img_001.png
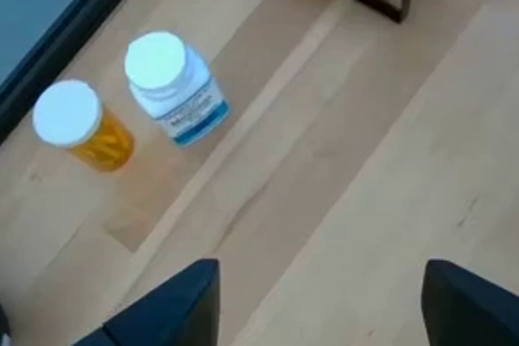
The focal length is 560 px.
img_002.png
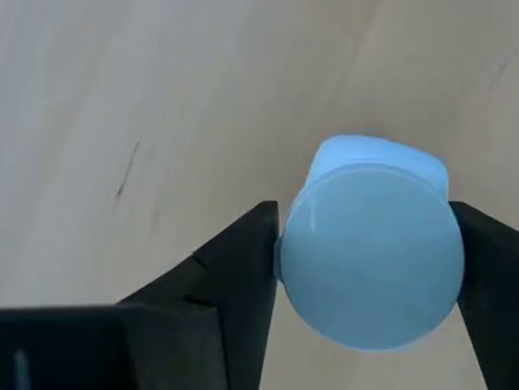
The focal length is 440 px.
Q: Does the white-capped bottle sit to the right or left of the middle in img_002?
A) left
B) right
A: B
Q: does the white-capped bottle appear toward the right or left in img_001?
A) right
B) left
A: B
